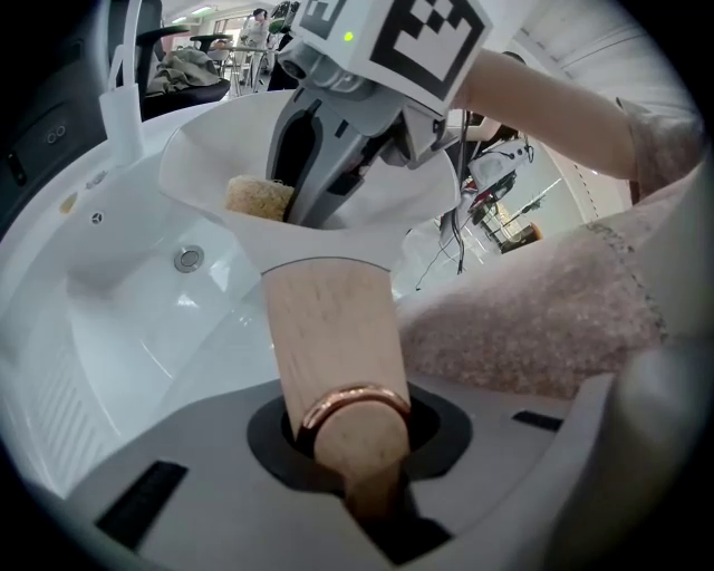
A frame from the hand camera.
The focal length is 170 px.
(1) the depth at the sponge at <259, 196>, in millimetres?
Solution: 101 mm
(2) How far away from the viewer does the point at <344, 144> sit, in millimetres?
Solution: 79 mm
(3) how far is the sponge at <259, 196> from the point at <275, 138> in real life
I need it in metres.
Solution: 0.066 m
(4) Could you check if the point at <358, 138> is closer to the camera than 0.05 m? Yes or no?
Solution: no
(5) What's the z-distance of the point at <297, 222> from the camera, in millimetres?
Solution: 119 mm
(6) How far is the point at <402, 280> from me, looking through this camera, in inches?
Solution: 56.7 in
